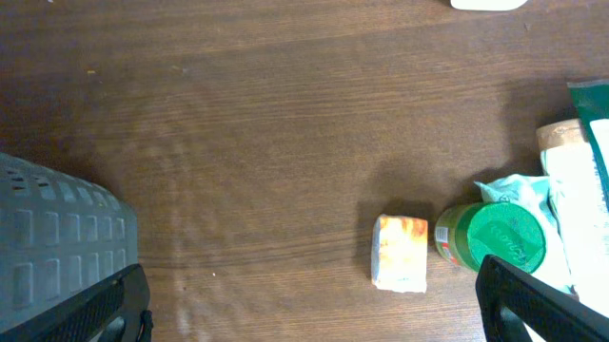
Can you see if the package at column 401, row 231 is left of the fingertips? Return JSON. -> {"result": false}
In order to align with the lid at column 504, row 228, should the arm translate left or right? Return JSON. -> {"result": "right"}
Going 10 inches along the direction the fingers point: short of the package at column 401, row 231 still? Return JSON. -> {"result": false}
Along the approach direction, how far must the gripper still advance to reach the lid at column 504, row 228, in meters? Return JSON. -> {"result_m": 0.146}
